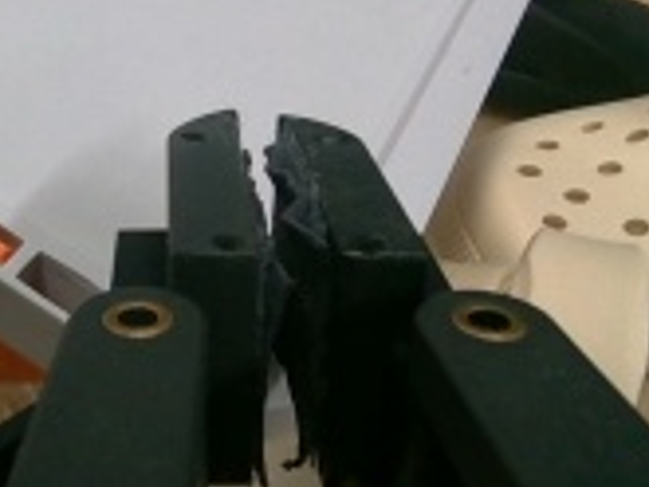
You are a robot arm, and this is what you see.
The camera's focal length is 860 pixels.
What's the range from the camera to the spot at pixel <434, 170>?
It's 13.2 cm away.

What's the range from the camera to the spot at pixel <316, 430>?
It's 8.6 cm away.

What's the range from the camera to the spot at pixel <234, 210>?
It's 8.2 cm away.

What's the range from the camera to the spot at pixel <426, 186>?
It's 12.9 cm away.

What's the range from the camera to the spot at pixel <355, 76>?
It's 14.3 cm away.

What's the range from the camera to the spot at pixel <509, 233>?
It's 29.3 cm away.

